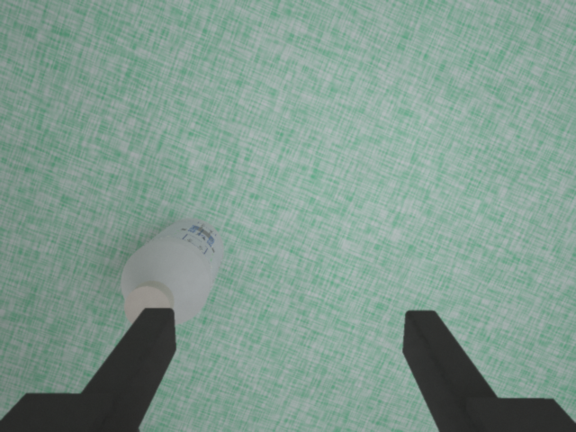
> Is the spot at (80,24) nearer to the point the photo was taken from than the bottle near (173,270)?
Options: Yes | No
No
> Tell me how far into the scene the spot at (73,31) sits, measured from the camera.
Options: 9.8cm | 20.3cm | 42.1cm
42.1cm
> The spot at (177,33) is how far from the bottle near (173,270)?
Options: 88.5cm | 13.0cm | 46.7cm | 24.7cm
24.7cm
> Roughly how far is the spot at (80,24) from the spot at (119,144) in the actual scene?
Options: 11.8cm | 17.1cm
11.8cm
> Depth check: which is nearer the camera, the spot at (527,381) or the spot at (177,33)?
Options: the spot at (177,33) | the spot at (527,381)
the spot at (177,33)
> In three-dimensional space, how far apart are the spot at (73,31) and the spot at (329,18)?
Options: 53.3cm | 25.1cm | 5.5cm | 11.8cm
25.1cm
